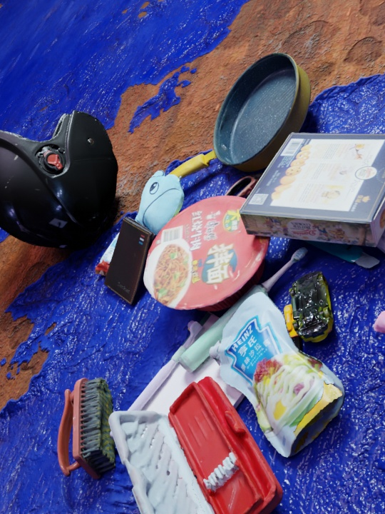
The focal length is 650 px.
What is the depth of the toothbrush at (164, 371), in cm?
87.9
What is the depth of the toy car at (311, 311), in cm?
80.3
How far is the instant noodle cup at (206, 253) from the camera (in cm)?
92.3
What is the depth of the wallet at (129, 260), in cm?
105.5
